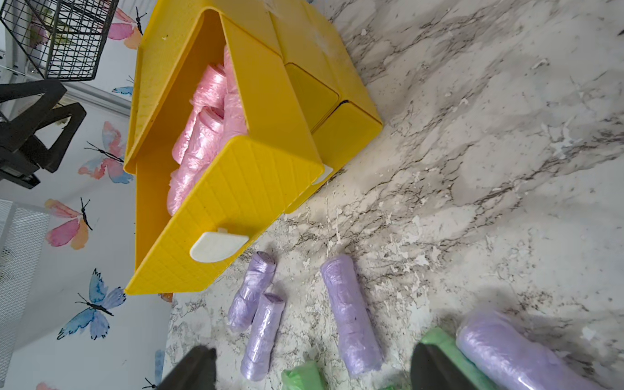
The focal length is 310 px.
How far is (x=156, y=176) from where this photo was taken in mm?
328

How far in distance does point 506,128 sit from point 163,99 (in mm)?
297

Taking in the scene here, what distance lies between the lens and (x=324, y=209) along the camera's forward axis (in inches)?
16.22

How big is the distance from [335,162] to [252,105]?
0.21m

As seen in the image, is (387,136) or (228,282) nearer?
(387,136)

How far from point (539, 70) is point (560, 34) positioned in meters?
0.03

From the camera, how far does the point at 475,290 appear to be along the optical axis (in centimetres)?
26.0

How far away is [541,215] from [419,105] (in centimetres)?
15.5

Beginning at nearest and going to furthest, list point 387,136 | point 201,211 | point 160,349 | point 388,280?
point 201,211 < point 388,280 < point 387,136 < point 160,349

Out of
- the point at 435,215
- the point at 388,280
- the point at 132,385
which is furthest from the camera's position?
the point at 132,385

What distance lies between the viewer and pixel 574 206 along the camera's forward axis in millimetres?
225

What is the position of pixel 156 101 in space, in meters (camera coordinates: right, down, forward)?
(-0.138, -0.077, 0.266)

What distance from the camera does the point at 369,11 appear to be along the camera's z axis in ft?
1.41

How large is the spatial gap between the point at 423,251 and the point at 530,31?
203 mm

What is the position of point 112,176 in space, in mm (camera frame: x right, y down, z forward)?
(-503, -44, 760)

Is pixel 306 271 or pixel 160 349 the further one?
pixel 160 349

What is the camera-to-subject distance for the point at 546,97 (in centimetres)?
25.2

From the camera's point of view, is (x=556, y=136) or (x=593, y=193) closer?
(x=593, y=193)

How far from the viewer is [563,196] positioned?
9.08 inches

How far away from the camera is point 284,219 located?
47.1cm

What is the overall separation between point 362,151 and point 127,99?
0.69m

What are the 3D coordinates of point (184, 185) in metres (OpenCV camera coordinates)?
(-0.117, -0.008, 0.277)

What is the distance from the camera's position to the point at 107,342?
2.239ft
